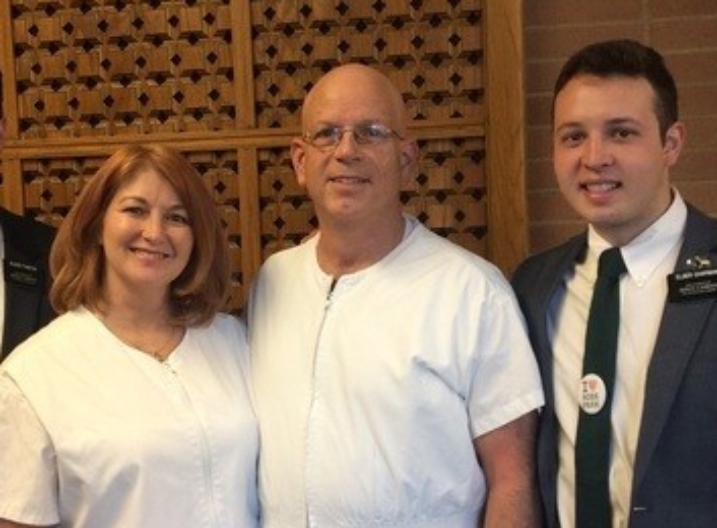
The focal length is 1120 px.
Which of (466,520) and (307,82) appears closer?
(466,520)

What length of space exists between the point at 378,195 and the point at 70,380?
1.99 feet

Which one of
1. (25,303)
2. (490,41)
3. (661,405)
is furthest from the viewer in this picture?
(490,41)

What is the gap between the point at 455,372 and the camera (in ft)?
6.12

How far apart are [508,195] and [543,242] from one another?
15 centimetres

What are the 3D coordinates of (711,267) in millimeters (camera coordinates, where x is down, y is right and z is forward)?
(6, 548, 1763)

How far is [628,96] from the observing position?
6.03 feet

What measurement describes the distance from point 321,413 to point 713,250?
26.8 inches

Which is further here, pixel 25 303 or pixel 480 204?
pixel 480 204

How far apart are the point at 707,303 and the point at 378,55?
3.68 ft

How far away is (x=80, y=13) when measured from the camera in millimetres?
2666

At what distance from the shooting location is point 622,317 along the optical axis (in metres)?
1.83

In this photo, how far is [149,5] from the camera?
8.72 feet

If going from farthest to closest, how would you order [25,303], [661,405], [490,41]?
[490,41] > [25,303] > [661,405]

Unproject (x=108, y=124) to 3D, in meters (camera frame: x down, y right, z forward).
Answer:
(-0.33, -0.59, 2.67)

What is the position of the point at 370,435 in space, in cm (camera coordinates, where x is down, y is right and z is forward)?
(28, 2, 185)

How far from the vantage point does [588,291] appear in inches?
75.4

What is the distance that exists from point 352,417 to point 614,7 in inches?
49.5

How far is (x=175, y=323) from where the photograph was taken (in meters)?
1.92

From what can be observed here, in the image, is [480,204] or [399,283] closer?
[399,283]

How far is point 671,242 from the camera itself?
6.04 ft

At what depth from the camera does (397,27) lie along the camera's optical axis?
8.55 ft

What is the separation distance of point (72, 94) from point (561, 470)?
1.50 meters
